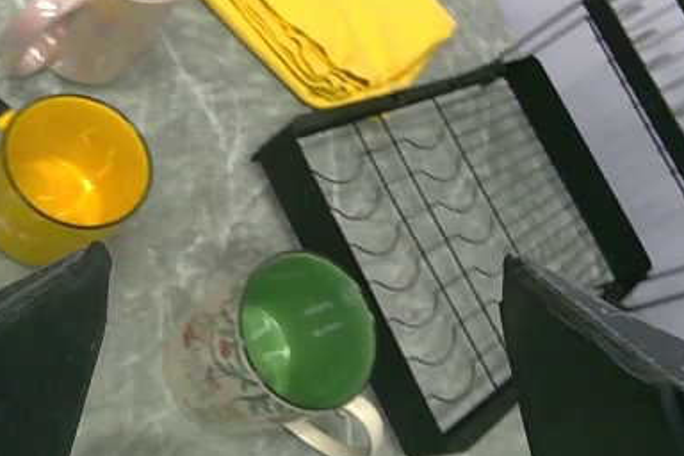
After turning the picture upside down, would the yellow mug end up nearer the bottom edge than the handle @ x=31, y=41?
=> No.
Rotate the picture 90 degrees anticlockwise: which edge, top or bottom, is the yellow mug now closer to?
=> Bottom.
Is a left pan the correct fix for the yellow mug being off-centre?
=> Yes.
